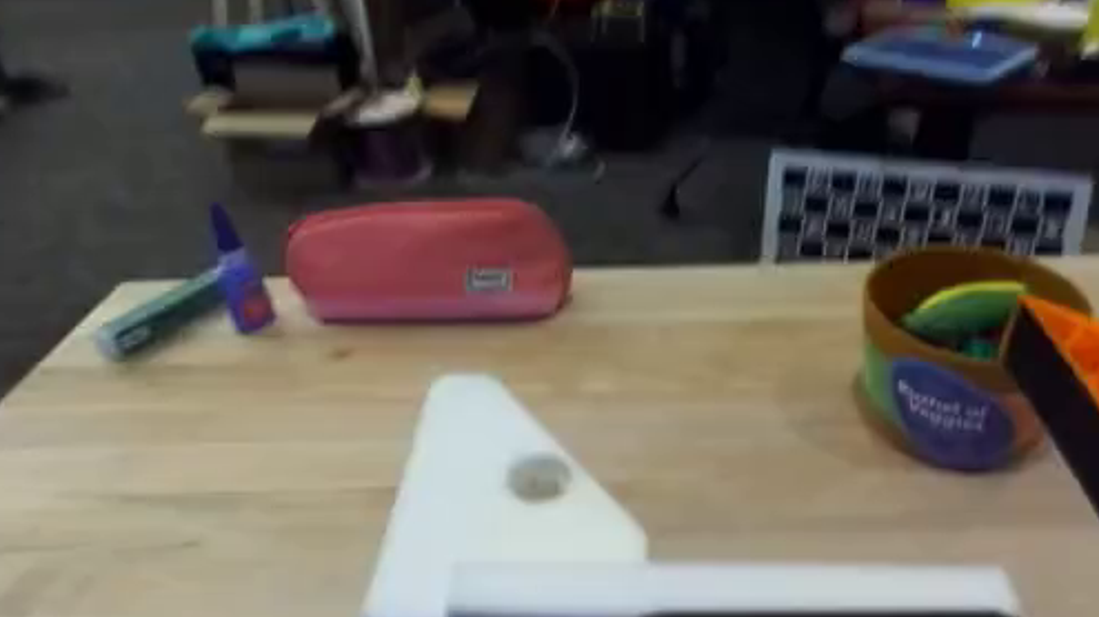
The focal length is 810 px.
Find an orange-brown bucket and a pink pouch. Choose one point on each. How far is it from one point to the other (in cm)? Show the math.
Orange-brown bucket: at (960, 380), depth ~ 47.4 cm
Pink pouch: at (427, 260), depth ~ 66.7 cm
Gap in the image plane ~ 37.0 cm
Depth gap = 66.7 - 47.4 = 19.3 cm
Total distance = sqrt(gap in the image plane**2 + depth gap**2) = sqrt(37.0**2 + 19.3**2) = 41.7 cm
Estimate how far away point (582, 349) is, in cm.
65.2
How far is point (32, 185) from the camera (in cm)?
329.5
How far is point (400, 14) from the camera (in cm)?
359.8
